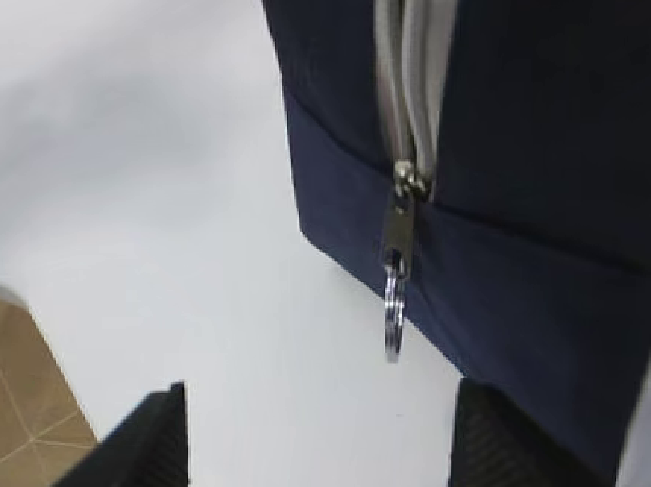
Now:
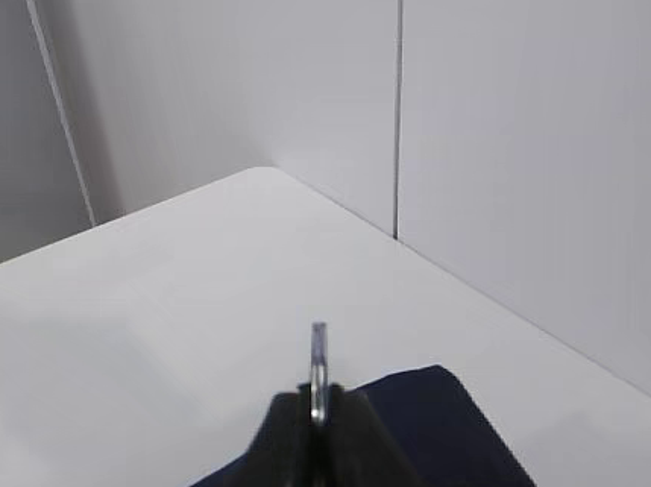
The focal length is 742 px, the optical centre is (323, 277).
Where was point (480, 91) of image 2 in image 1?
out of view
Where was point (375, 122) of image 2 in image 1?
out of view
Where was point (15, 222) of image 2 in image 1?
out of view
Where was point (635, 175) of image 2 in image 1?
out of view
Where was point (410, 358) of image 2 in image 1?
out of view
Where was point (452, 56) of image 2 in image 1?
out of view
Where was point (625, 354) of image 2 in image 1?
out of view
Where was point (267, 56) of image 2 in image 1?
out of view
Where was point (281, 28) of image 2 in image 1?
out of view
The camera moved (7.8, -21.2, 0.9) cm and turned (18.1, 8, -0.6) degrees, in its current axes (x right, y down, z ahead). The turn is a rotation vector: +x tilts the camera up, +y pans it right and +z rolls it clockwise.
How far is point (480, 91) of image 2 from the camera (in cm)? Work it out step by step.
Match in image 1: out of view, so can't triangulate
Estimated depth ~ 52.0 cm
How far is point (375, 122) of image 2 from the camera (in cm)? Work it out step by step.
Match in image 1: out of view, so can't triangulate
Estimated depth ~ 62.8 cm
